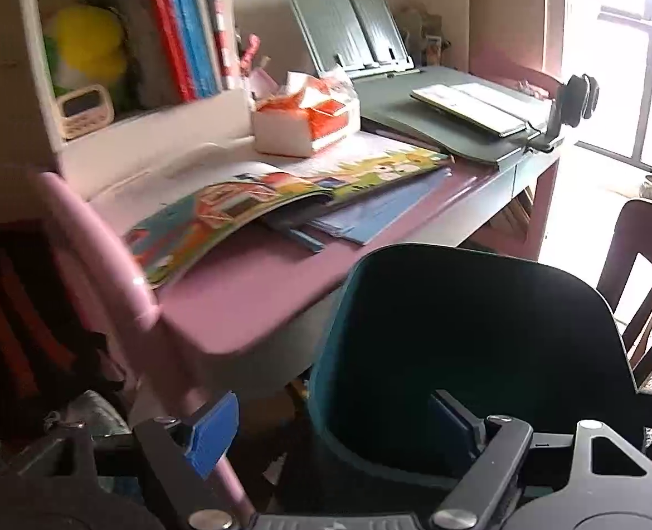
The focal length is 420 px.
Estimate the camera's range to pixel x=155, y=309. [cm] 29.5
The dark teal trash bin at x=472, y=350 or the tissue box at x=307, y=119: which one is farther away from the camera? tissue box
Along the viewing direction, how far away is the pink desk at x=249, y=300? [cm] 30.6
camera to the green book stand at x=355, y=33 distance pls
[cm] 77.8
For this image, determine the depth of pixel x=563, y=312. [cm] 32.1
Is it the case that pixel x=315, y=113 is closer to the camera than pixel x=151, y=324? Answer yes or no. no
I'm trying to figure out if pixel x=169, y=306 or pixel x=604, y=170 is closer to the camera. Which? pixel x=169, y=306
